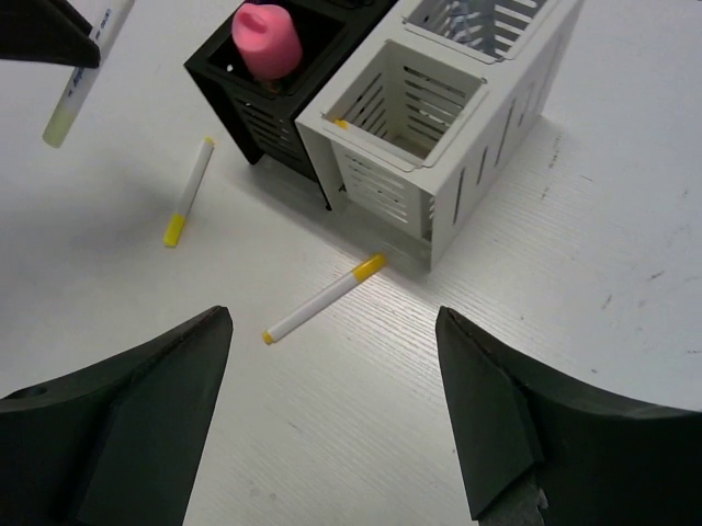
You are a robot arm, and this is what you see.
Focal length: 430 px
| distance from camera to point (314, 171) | 36 centimeters. |
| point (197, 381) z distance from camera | 12 centimeters. |
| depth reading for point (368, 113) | 32 centimeters. |
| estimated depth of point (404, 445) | 32 centimeters. |
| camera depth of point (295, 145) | 34 centimeters. |
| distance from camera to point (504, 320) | 34 centimeters. |
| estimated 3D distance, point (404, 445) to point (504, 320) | 12 centimeters. |
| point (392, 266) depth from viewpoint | 37 centimeters. |
